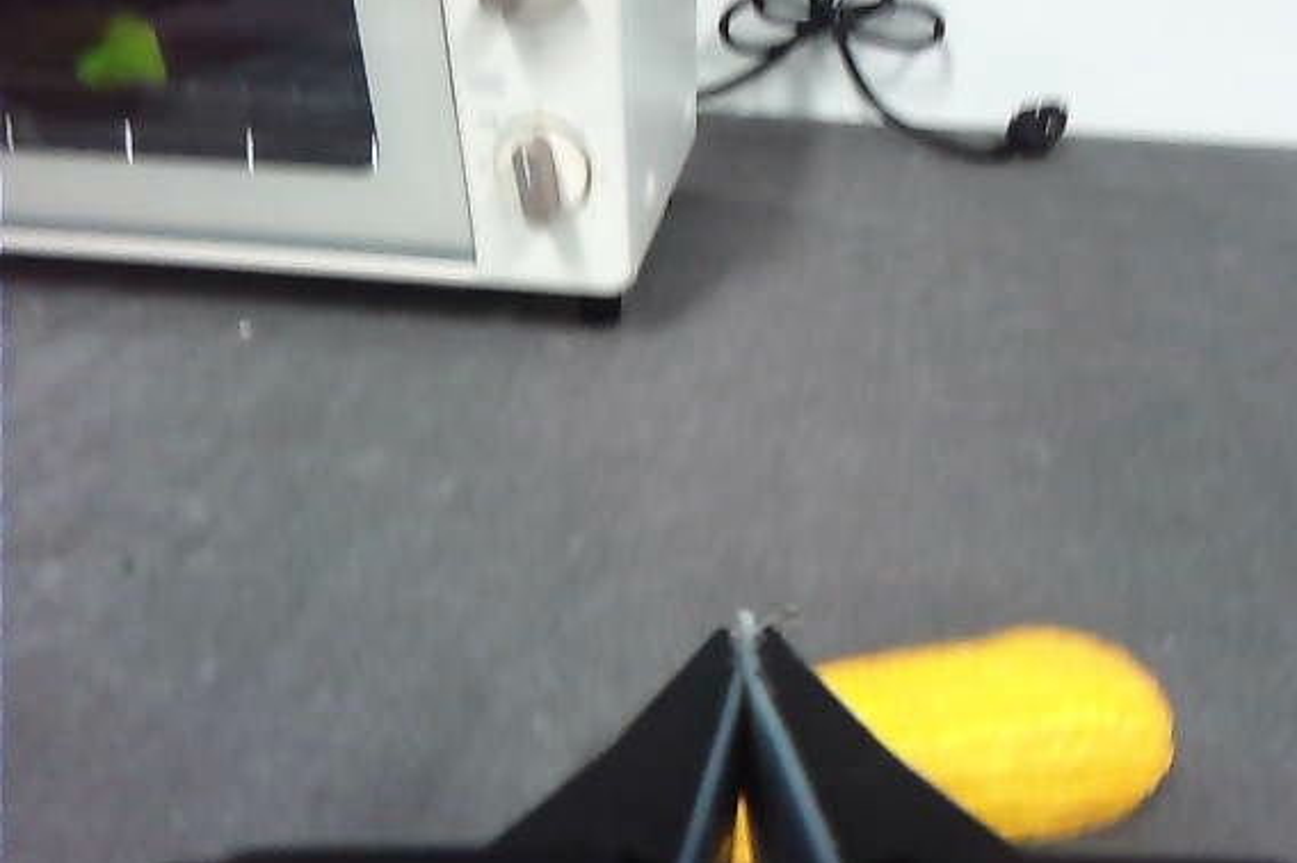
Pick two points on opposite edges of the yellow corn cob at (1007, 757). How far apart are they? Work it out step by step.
Actual size ≈ 4.7 cm
Opposite edges: (987, 638), (1021, 838)
Apparent size = sqrt((1021 - 987)^2 + (838 - 638)^2) = 203 px
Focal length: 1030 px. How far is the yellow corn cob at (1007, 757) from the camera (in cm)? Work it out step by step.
Distance = focal length * actual size / apparent size = 1030 * 4.7 / 203 = 23.8 cm
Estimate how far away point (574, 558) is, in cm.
32.5
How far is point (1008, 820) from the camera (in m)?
0.228
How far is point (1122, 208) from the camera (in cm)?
60.4
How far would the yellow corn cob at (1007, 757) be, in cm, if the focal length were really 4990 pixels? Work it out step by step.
Distance = focal length * actual size / apparent size = 4990 * 4.7 / 203 = 115.5 cm
